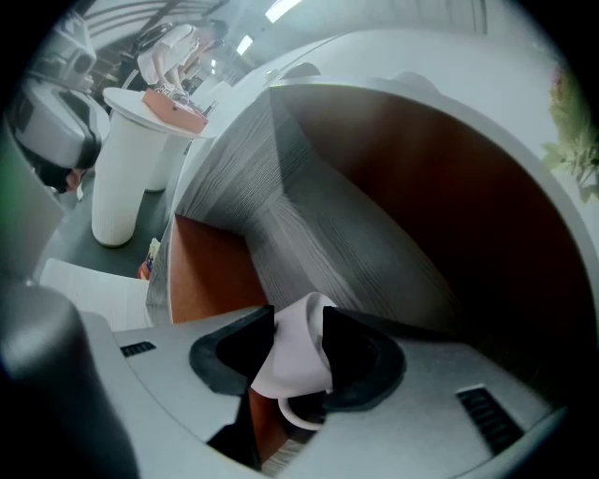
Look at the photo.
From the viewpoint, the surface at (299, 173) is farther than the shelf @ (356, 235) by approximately 2.5 inches.
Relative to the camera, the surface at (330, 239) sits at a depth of 6.9 inches.
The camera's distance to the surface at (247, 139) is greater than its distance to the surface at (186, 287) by 1.1 inches.
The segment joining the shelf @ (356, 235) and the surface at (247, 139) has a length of 7.0 inches.
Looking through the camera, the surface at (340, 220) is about 6.9 inches away.
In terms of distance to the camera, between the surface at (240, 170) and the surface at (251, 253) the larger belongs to the surface at (251, 253).
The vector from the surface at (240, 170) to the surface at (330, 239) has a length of 6.0 inches.
